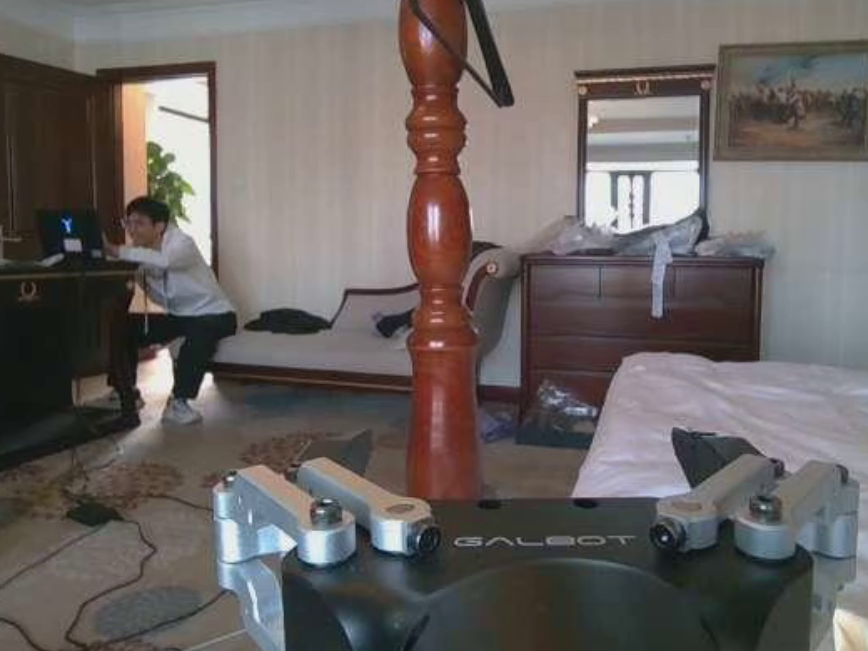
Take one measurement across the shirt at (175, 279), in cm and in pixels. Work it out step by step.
Actual size ≈ 34.1 cm
Opposite edges: (148, 296), (205, 261)
Size in the image = √((205 - 148)² + (296 - 261)²) = 67 px
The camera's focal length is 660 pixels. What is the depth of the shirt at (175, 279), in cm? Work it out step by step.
Distance = focal length × actual size / size in the image = 660 × 34.1 / 67 = 335.9 cm
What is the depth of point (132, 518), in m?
2.197
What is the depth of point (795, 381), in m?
1.547
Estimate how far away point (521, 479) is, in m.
2.637
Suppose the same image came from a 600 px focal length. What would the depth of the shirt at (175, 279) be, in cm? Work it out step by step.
Distance = focal length × actual size / size in the image = 600 × 34.1 / 67 = 305.4 cm
